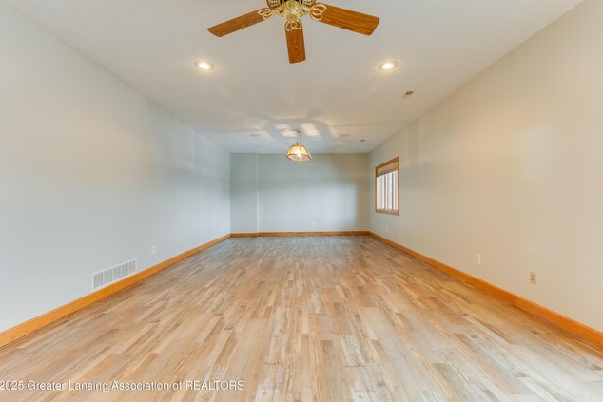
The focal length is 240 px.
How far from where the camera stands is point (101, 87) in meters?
2.72

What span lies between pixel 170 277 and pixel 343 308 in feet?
8.14

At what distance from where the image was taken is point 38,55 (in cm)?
208

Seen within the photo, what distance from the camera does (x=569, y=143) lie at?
6.40ft

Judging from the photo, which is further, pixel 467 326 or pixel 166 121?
pixel 166 121

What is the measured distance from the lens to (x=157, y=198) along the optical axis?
3.74 metres

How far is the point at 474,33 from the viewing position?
7.22 ft

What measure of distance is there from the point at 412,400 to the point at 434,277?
238 cm

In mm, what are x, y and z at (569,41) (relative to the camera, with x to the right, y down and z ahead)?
(2139, -1276, 1956)

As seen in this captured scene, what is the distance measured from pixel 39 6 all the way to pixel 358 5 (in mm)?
2438

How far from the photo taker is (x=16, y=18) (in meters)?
1.91

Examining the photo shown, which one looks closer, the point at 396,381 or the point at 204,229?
the point at 396,381

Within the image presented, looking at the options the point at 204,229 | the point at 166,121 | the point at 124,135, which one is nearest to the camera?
the point at 124,135

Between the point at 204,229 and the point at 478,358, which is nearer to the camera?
the point at 478,358

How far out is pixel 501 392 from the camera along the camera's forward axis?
1296 millimetres

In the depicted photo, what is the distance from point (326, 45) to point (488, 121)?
2.02 m

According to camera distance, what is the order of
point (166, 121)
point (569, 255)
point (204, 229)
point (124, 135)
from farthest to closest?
1. point (204, 229)
2. point (166, 121)
3. point (124, 135)
4. point (569, 255)

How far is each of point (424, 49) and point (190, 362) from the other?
331 cm

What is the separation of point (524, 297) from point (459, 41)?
2.50 metres

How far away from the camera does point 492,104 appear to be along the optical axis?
2.73m

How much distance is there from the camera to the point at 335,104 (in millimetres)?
3739

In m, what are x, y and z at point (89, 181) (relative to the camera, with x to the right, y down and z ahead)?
(-2.20, -0.20, 2.55)

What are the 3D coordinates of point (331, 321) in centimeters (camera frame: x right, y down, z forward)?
(26, 103, 209)
